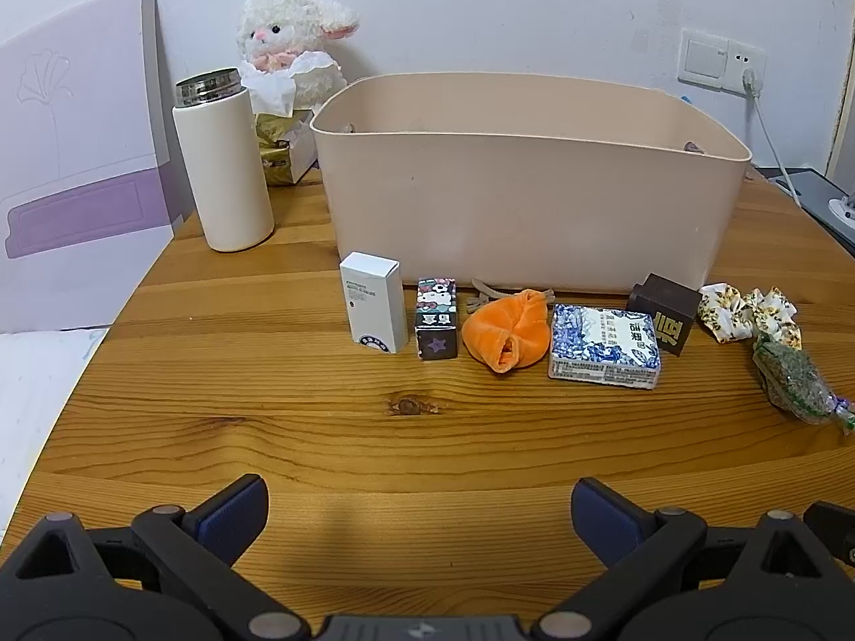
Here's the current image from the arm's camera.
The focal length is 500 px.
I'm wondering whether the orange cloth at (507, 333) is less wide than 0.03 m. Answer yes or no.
No

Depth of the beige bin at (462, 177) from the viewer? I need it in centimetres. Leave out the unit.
27.5

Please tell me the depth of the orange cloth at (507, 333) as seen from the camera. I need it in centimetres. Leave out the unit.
27.6

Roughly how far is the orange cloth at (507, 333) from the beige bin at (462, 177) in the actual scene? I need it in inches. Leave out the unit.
3.7

